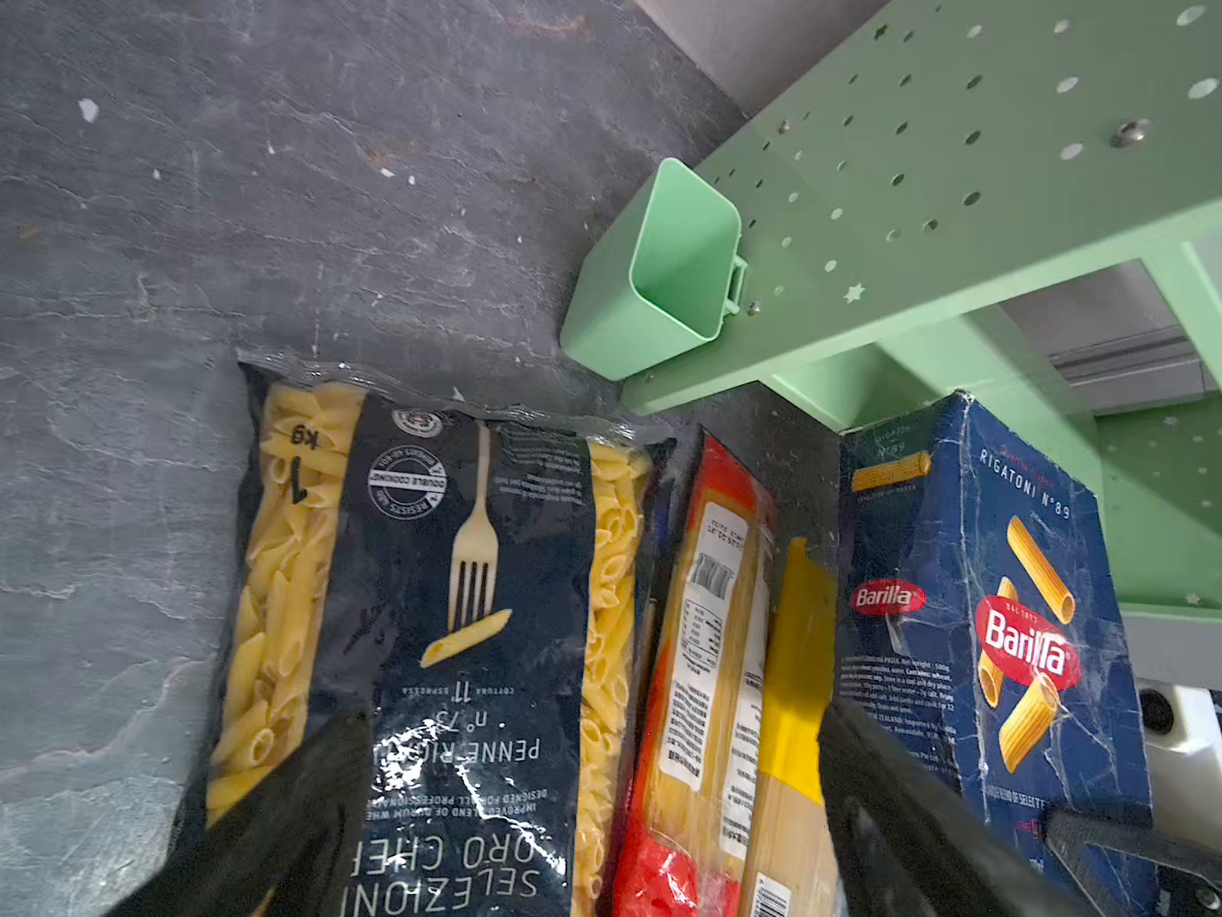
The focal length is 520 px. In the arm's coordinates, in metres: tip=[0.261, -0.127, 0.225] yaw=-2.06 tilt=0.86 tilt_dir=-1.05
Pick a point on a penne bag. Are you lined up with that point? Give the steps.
Penne bag: at (447, 587)
Spot straight below the gripper: (413, 655)
Gap right in the picture ≈ 0.012 m
Gap up in the picture ≈ 0.024 m
Picture right, in the arm's axes = (cos(yaw), sin(yaw)) = (cos(-2.06), sin(-2.06)) = (-0.470, -0.883)
Picture up, in the arm's axes = (-sin(yaw), cos(yaw)) = (0.883, -0.470)
Move = gap right × picture right + gap up × picture up = 0.012 × (-0.470, -0.883) + 0.024 × (0.883, -0.470) = (0.016, -0.022) m
Target = tip + move = (0.261, -0.127) + (0.016, -0.022) = (0.277, -0.149) m
Distance to move = √(0.016² + (-0.022)²) = 0.027 m
Lined up (within 0.02 m)? 0.027 ≥ 0.02, so no
